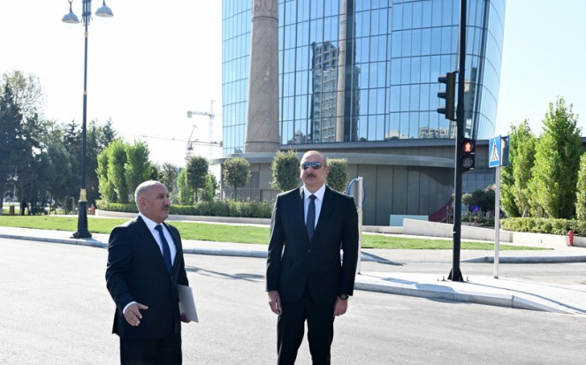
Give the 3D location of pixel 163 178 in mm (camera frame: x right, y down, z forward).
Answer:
(-14128, -387, 62514)

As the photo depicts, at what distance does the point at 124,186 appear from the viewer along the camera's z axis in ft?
147

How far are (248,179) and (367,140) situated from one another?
21.6 meters

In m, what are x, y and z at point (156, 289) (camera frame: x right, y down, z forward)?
(-0.88, 0.69, 3.70)

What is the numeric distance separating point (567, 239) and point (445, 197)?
65.4 feet

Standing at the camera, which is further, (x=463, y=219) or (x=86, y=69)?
(x=463, y=219)

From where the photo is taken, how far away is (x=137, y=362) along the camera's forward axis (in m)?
3.66

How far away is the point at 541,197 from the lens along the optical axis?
24915 mm

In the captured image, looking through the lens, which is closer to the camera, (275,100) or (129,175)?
(275,100)

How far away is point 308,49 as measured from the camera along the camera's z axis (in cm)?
6105

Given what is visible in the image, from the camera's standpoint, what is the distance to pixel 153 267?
12.2 ft

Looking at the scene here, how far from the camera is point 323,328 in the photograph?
4.17m

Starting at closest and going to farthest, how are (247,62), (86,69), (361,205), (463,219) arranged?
(361,205), (86,69), (463,219), (247,62)

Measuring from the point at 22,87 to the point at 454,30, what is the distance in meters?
44.8

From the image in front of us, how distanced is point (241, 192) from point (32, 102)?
34.4 meters

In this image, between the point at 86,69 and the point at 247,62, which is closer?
the point at 86,69

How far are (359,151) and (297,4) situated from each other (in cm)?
1895

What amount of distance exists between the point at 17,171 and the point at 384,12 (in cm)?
4009

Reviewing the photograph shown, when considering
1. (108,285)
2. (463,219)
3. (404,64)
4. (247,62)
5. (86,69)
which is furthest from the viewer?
(247,62)

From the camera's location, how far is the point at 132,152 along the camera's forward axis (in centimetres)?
4377

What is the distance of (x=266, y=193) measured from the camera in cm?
3914

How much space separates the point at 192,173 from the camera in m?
38.8

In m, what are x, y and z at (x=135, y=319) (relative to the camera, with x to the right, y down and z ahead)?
(-0.96, 0.83, 3.48)
